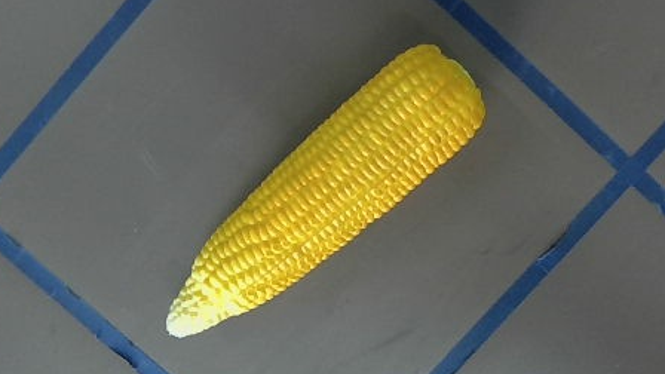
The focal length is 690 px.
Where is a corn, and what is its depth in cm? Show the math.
Location: (416, 113)
Edge pixels: (167, 331), (463, 72)
Size in the image = √((463 − 167)² + (331 − 72)²) = 393 px
Real size ≈ 18.3 cm
Depth = focal length × real size ÷ size in the image = 690 × 18.3 ÷ 393 = 32.1 cm
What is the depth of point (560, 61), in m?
0.341
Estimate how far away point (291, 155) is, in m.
0.315
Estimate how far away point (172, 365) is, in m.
0.355
